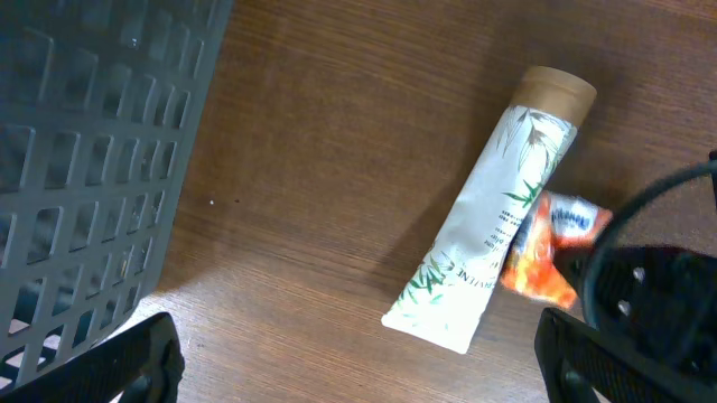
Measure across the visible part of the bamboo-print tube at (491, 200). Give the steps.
Real span ≈ 20.7 cm
Opposite edges: (422, 338), (558, 70)
Apparent span = √((558 − 422)² + (338 − 70)²) = 301 px
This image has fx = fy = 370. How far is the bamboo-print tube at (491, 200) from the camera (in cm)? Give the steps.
Depth = focal length × real span / apparent span = 370 × 20.7 / 301 = 25.4 cm
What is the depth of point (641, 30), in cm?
26.5
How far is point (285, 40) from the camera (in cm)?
29.2
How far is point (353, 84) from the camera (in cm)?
28.9
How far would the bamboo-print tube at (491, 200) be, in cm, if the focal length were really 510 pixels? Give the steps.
Depth = focal length × real span / apparent span = 510 × 20.7 / 301 = 35.1 cm
